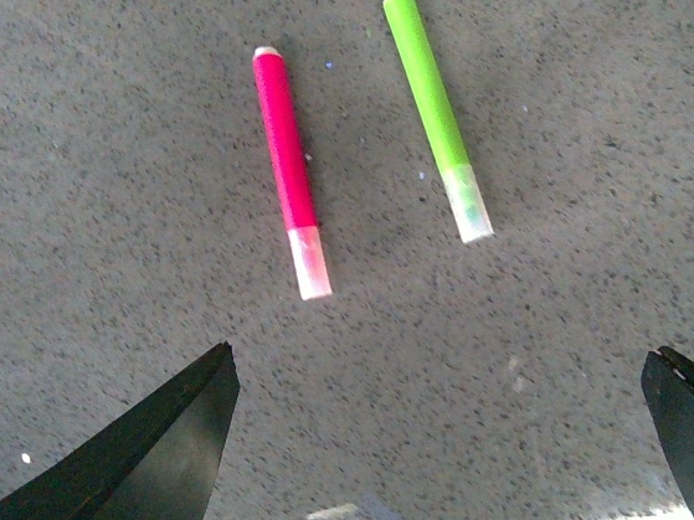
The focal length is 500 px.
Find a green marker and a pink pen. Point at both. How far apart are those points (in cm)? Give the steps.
Green marker: pixel (400, 8), depth: about 23.8 cm
Pink pen: pixel (273, 88), depth: about 24.9 cm
Difference in the image plane: about 7.3 cm
Depth difference = 24.9 - 23.8 = 1.1 cm
Total distance = sqrt(difference in the image plane^2 + depth difference^2) = sqrt(7.3^2 + 1.1^2) = 7.4 cm
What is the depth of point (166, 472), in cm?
7.5
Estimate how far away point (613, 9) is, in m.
0.23
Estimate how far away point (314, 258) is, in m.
0.24
